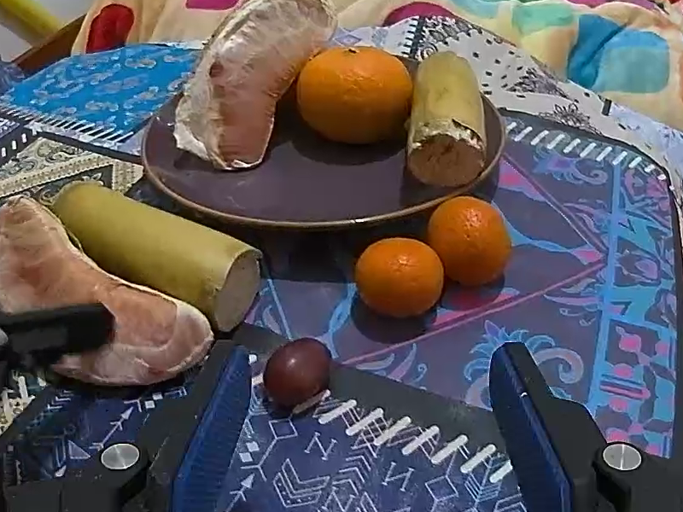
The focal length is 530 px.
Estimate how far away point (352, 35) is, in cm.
51.2
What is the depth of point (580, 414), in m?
0.086
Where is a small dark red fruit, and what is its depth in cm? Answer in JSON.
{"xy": [298, 368], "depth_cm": 16.9}
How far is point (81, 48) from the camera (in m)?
0.715
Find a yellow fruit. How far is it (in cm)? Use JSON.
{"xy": [350, 90], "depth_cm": 25.8}
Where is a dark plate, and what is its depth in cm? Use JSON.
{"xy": [307, 179], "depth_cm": 26.0}
